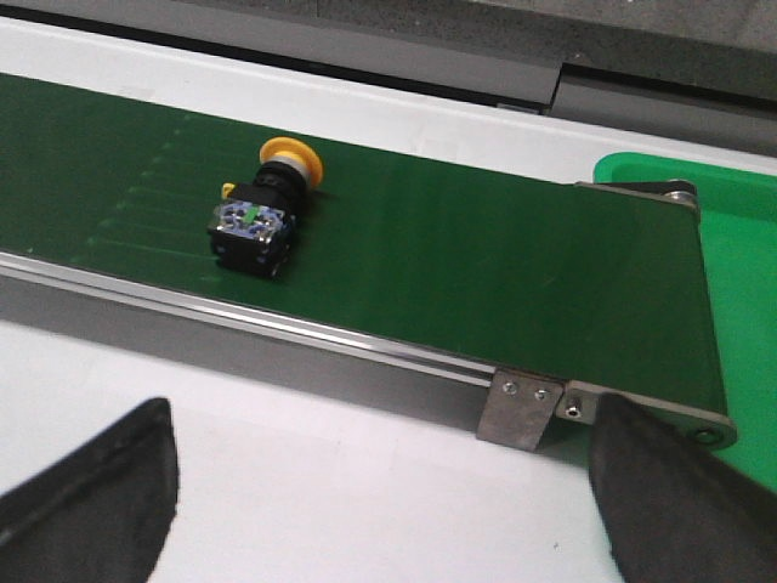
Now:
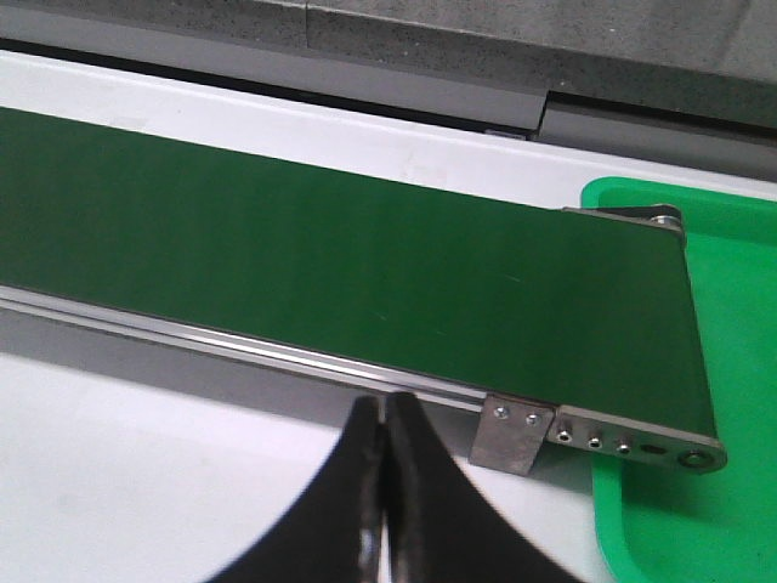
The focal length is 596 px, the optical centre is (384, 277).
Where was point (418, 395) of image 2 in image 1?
[426, 369]
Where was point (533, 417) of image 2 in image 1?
[542, 392]
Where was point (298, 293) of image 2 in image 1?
[305, 265]
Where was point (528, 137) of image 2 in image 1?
[541, 112]
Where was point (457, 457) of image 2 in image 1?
[464, 432]
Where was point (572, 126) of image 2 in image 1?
[586, 101]
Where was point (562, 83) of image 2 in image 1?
[577, 55]
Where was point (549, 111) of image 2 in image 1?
[562, 84]
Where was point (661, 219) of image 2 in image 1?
[675, 194]
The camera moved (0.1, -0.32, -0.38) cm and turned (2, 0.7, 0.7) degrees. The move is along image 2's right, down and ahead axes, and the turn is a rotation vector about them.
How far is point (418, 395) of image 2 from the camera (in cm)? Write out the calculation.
Match in image 1: (426, 369)
Lens distortion: small
Without the rotation = (426, 369) rotated by (-2, -0.7, -0.7) degrees = (420, 390)
Shift in y = 390 - 395 = -5 px, too small to triangulate
Depth ≈ 30.5 cm
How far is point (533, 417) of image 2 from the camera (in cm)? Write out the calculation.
Match in image 1: (542, 392)
Lens distortion: small
Without the rotation = (542, 392) rotated by (-2, -0.7, -0.7) degrees = (537, 411)
Shift in y = 411 - 417 = -6 px, too small to triangulate
Depth ≈ 29.4 cm
